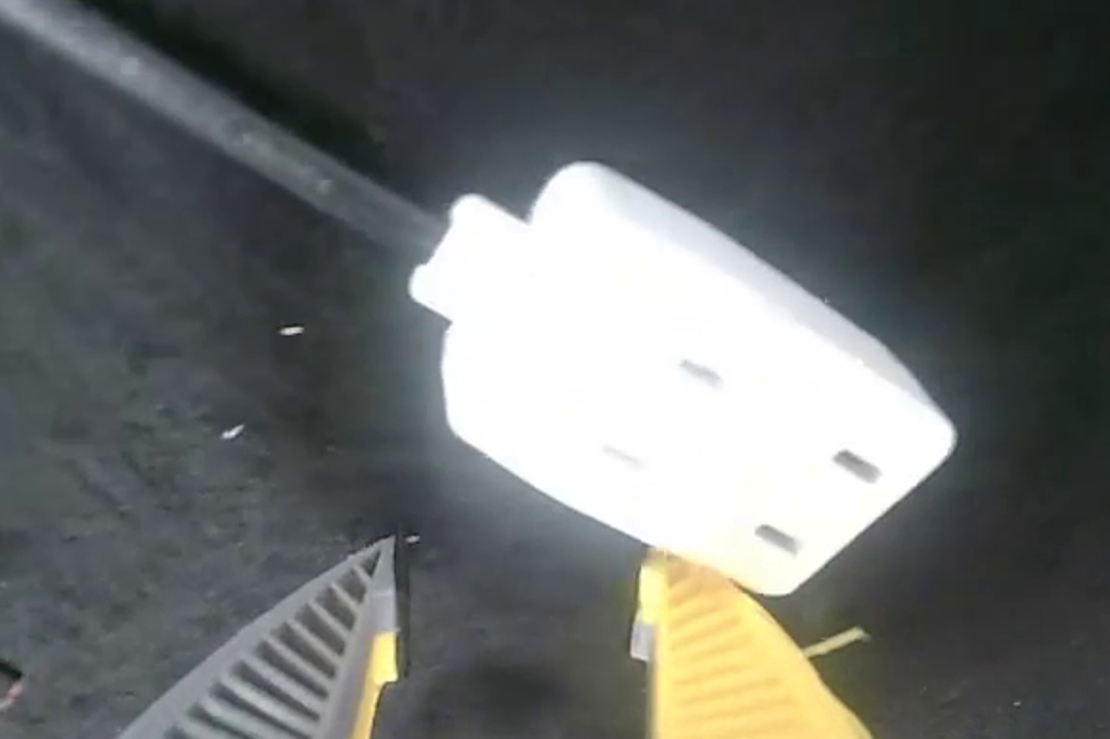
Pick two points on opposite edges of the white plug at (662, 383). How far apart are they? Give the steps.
True span: about 6.0 cm
Endpoints: (445, 238), (870, 521)
Span in pixels = sqrt((870 - 445)^2 + (521 - 238)^2) = 511 px
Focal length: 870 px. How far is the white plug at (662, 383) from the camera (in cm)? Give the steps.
Distance = focal length * true span / span in pixels = 870 * 6.0 / 511 = 10.2 cm
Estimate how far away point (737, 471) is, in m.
0.104
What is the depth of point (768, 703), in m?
0.094
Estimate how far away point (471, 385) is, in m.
0.101
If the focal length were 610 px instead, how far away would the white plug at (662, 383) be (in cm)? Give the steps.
Distance = focal length * true span / span in pixels = 610 * 6.0 / 511 = 7.2 cm
